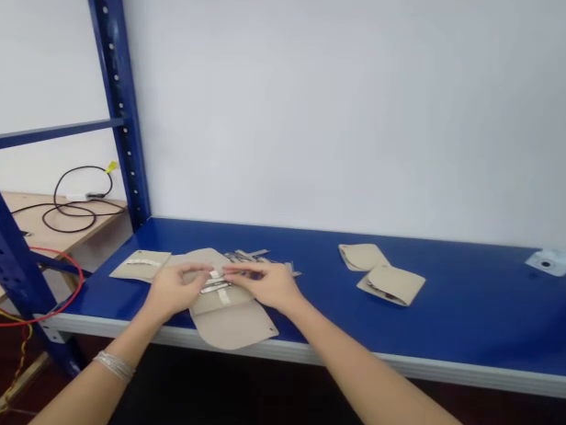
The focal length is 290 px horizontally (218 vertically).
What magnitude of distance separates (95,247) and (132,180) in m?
0.33

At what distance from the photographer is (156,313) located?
0.33 m

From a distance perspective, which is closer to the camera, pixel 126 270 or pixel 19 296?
pixel 19 296

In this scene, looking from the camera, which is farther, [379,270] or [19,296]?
[379,270]

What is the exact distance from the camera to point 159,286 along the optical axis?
0.36 meters

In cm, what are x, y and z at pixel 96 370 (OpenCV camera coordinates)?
(-19.9, 22.9, 26.5)

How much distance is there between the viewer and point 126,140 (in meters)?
0.57

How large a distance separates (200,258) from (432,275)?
49.0cm

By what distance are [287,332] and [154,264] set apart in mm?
268

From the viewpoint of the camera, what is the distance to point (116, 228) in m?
0.72

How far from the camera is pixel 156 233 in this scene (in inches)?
28.56

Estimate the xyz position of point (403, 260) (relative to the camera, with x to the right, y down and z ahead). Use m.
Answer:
(0.244, 0.136, 0.662)

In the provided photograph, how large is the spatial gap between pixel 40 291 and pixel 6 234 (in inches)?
5.22

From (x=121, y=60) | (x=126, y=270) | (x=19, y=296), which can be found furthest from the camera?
(x=121, y=60)

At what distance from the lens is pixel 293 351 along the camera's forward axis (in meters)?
0.36

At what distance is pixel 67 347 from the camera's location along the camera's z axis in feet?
1.34

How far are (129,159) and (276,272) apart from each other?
0.46 m

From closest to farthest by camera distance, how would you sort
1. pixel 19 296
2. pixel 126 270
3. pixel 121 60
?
pixel 19 296, pixel 126 270, pixel 121 60

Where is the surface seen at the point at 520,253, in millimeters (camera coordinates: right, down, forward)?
(462, 113, 687)

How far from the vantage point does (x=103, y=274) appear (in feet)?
1.47

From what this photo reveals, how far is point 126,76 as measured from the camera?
20.34 inches

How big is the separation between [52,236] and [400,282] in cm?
63.1
